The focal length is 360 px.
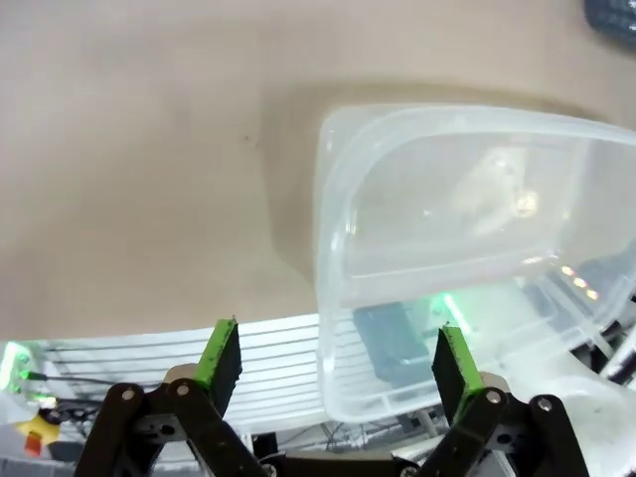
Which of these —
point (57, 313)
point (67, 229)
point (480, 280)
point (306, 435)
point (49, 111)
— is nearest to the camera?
point (49, 111)

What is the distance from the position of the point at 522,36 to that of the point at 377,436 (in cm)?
79.6

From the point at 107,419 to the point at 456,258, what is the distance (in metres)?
0.298

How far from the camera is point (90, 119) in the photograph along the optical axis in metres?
0.174

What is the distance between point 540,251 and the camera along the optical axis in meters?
0.344

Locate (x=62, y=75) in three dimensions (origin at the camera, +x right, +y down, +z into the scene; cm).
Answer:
(-14.8, -9.7, 15.4)

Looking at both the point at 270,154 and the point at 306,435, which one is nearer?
the point at 270,154

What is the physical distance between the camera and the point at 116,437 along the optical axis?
7.6 centimetres

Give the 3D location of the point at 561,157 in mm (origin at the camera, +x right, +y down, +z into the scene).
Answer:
(231, -81, 279)

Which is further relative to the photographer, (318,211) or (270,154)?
(318,211)

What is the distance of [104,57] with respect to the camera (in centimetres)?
15.8

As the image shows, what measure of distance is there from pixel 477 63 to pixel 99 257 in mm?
300

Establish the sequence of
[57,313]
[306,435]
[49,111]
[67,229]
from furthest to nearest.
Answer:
[306,435] → [57,313] → [67,229] → [49,111]

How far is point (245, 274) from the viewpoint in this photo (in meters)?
0.265

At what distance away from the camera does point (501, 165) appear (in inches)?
10.50

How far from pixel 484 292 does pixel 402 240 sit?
0.127 meters

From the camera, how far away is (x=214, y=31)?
0.168 metres

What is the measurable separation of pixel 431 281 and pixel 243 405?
0.463 meters

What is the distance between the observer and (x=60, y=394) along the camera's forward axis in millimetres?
433

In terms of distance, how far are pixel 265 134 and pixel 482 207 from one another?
0.628ft

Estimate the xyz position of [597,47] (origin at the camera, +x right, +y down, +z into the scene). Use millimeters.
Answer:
(258, -181, 221)

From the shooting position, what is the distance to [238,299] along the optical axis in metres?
0.276

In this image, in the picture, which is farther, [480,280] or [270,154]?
[480,280]
